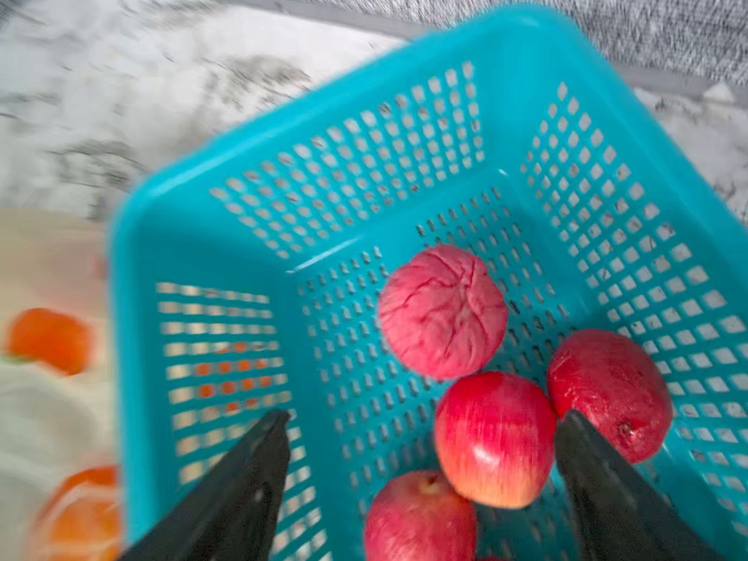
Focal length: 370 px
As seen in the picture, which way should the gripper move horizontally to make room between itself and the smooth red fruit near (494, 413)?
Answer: left
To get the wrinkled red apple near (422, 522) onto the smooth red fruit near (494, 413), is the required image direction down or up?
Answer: up
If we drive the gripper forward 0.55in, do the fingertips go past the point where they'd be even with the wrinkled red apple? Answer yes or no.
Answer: No.
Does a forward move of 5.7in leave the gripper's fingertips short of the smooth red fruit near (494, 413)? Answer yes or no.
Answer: No.
